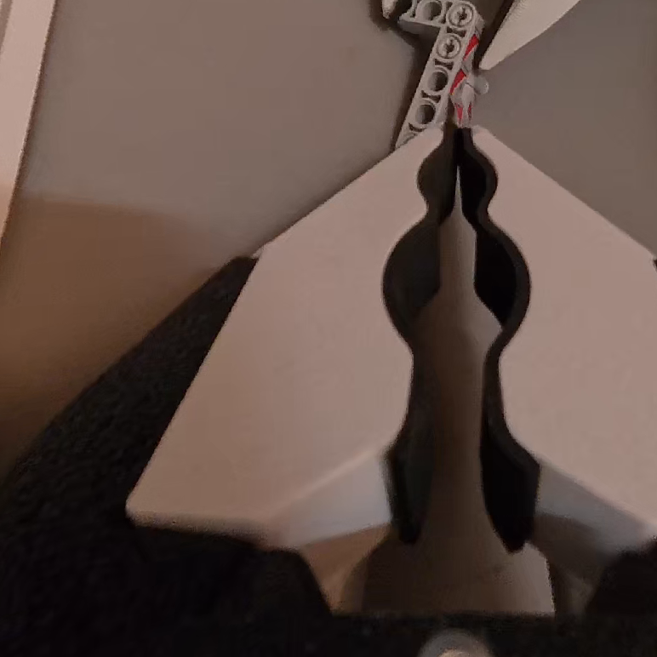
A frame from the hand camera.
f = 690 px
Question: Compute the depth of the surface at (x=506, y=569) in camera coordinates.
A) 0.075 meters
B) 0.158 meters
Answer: B)

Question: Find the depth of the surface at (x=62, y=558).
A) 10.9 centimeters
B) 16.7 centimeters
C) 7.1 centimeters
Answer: C)

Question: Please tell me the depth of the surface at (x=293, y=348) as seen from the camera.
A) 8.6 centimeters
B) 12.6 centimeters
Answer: A)

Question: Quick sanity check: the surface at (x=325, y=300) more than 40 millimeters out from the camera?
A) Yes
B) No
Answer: A)

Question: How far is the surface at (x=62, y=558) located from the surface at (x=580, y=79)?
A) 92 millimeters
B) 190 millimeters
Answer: B)

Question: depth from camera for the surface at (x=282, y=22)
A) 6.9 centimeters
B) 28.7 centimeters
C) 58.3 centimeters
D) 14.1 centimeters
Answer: D)

